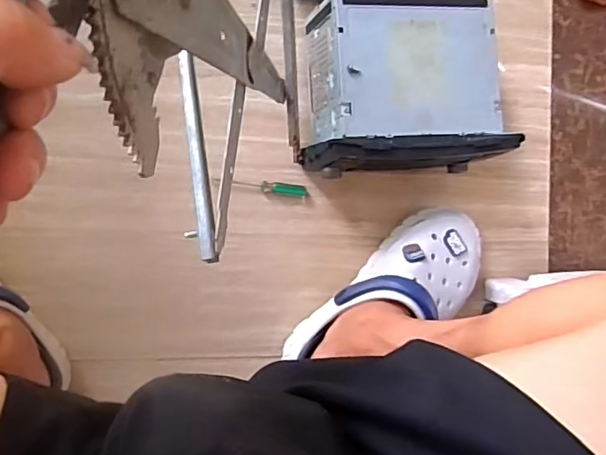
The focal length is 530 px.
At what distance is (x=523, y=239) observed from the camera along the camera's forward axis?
2.370 feet

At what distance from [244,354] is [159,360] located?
9.8 cm

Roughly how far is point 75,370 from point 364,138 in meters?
0.393

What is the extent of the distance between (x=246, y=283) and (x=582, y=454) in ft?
1.212

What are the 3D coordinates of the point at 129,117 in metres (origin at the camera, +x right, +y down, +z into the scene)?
(-0.074, -0.046, 0.215)

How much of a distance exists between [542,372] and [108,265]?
420mm

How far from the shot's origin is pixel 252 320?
0.634m

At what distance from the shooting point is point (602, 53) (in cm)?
72.7

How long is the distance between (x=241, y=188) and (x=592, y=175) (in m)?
0.453

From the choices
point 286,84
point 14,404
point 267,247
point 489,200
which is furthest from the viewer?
point 489,200

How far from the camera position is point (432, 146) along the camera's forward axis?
1.800 feet

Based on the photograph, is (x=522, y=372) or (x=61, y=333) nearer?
(x=522, y=372)

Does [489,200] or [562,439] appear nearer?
[562,439]

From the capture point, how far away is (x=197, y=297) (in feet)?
2.003

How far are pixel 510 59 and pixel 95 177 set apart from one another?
53.5cm

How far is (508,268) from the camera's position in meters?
0.724

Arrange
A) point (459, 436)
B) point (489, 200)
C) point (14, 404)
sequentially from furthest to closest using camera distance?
point (489, 200) > point (459, 436) > point (14, 404)

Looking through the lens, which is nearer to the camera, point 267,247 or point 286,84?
point 286,84

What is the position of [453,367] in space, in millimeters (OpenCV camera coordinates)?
(100, 94, 400)

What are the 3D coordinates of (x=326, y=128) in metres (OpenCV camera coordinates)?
(0.024, -0.107, 0.575)

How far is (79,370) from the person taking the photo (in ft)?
1.874

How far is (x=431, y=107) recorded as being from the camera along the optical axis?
55.5 centimetres

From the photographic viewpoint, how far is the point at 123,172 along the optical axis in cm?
56.4
